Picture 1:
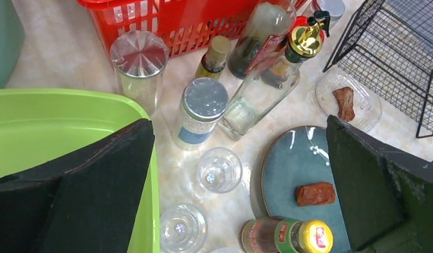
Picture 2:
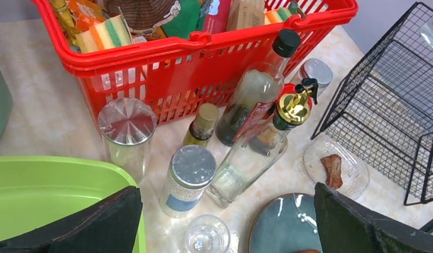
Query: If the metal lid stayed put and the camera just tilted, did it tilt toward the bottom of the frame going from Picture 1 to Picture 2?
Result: no
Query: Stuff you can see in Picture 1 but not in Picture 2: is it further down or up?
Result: down
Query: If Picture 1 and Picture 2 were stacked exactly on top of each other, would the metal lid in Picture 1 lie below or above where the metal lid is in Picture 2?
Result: above
